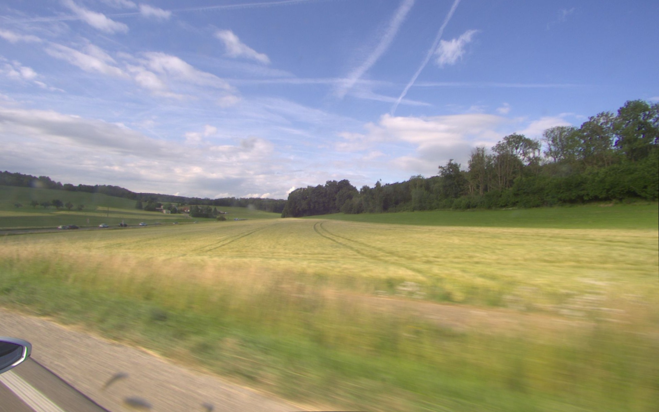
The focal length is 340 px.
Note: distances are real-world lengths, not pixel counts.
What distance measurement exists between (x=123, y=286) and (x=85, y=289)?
680mm

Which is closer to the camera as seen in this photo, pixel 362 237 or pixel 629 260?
pixel 629 260

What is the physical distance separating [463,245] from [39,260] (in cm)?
2392

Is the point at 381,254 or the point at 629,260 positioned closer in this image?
the point at 629,260

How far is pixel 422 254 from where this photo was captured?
2165 centimetres

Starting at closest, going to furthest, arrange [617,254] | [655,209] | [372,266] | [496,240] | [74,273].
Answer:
[74,273], [372,266], [617,254], [496,240], [655,209]

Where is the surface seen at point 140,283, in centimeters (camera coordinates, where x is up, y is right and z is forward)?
(-147, -409, 729)

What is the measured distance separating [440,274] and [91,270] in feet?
35.3

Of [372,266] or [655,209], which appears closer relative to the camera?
[372,266]

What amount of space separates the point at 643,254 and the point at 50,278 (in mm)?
23540

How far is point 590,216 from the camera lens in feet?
199

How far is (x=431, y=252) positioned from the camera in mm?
22516

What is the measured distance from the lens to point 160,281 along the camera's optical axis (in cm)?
727

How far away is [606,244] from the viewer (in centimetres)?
2093

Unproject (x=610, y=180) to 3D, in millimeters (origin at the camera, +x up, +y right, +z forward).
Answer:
(6801, 62755, 75409)

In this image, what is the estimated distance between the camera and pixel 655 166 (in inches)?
2755

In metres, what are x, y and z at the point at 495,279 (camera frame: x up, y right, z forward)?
(-2.33, 5.94, 12.09)

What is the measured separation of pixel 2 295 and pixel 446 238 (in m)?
32.0

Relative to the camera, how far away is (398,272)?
13031mm

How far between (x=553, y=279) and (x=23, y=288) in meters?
13.0

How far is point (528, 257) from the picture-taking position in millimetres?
17913

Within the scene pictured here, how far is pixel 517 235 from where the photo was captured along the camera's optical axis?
107ft

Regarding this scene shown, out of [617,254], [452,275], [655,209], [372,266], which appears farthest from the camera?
[655,209]
